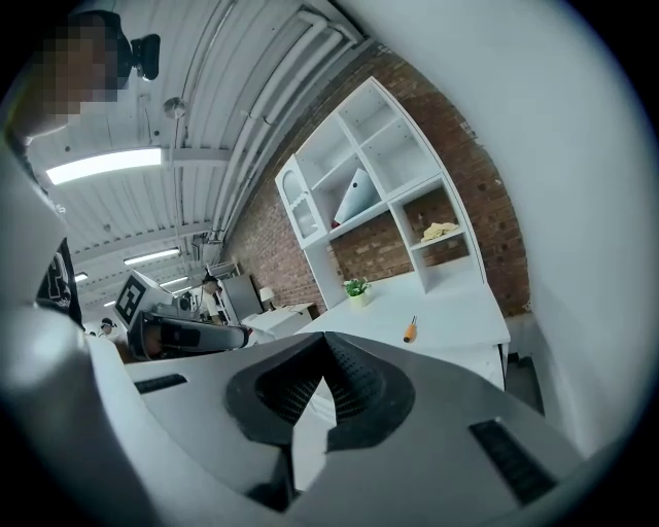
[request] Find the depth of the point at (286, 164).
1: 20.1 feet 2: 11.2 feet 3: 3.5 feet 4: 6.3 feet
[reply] 3
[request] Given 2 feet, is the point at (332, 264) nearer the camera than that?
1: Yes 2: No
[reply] 2
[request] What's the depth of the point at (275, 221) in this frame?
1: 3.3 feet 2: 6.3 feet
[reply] 2
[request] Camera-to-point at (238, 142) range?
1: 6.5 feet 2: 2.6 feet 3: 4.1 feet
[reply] 3
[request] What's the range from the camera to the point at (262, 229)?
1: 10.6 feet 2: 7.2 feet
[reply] 2
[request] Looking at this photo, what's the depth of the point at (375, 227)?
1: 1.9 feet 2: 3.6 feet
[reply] 2
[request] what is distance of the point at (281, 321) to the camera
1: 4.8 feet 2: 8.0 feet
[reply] 1
